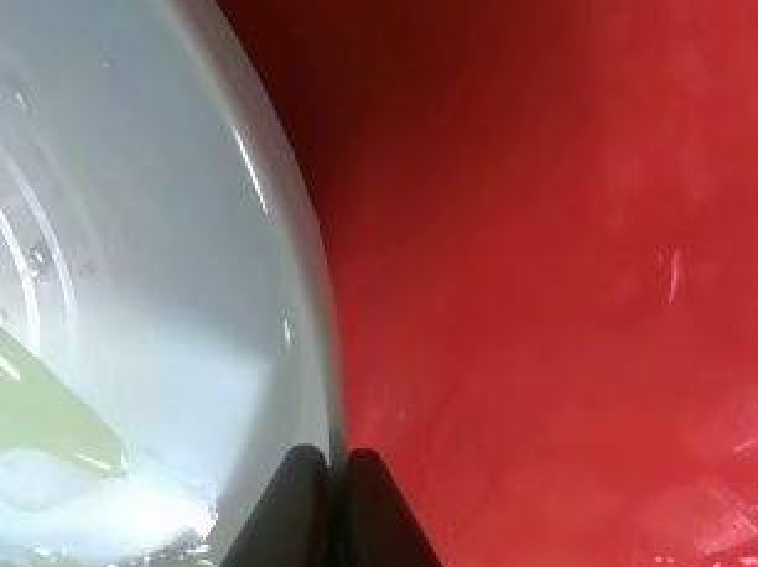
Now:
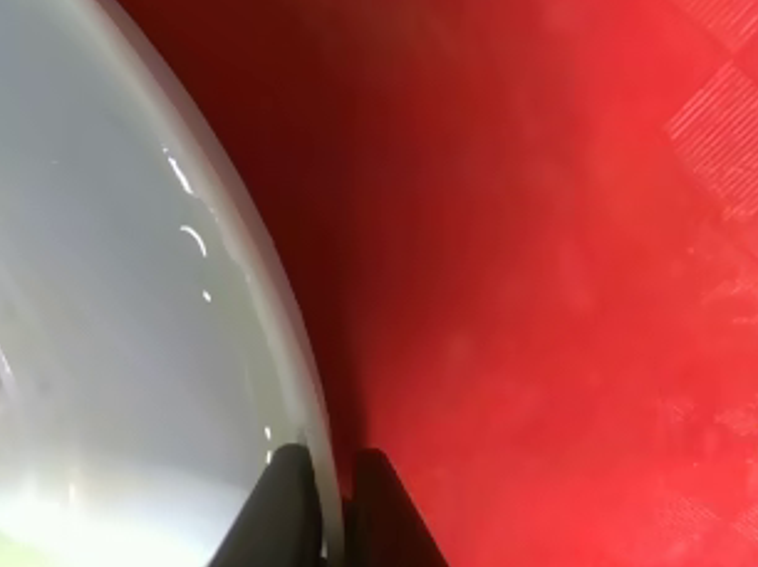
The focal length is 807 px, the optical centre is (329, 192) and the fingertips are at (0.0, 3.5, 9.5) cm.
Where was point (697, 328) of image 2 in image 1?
out of view
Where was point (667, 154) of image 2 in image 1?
out of view
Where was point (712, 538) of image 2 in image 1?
out of view
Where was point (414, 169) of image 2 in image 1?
[548, 42]
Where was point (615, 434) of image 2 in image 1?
[707, 327]
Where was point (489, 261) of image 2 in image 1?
[610, 143]
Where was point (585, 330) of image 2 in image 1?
[698, 222]
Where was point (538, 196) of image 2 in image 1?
[673, 81]
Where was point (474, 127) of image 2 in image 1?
[618, 3]
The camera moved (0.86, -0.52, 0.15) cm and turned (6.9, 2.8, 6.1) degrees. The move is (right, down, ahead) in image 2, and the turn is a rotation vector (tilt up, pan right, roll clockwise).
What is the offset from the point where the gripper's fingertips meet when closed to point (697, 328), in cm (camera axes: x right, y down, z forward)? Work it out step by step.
Same point in image 1: out of view, so can't triangulate
Depth by eye ≈ 8.3 cm
Right of the camera = (x - centre x) · depth / focal length = (697 - 329) · 8.3 / 807 = 3.8 cm
Down from the camera = (y - centre y) · depth / focal length = (328 - 192) · 8.3 / 807 = 1.4 cm
From the fingertips = (right, down, depth) - fingertips = (3.8, 1.4, 8.3) - (0.0, 3.5, 9.5) = (3.8, -2.1, -1.2) cm
Between the fingers? no
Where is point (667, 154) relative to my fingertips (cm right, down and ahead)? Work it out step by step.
Same point in image 1: out of view, so can't triangulate
Depth by eye ≈ 7.8 cm
Right of the camera = (x - centre x) · depth / focal length = (667 - 329) · 7.8 / 807 = 3.3 cm
Down from the camera = (y - centre y) · depth / focal length = (154 - 192) · 7.8 / 807 = -0.4 cm
From the fingertips = (right, down, depth) - fingertips = (3.3, -0.4, 7.8) - (0.0, 3.5, 9.5) = (3.3, -3.9, -1.7) cm
Between the fingers? no
